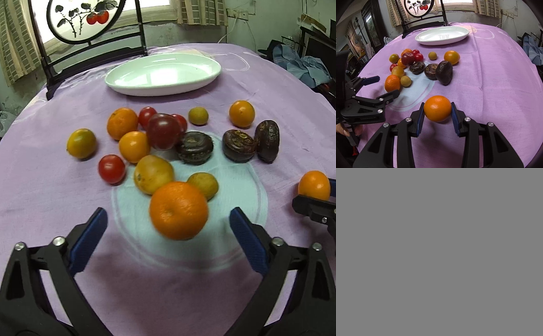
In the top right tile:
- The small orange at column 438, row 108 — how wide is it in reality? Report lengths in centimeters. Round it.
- 4 cm
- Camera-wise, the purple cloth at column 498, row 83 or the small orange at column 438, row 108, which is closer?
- the small orange
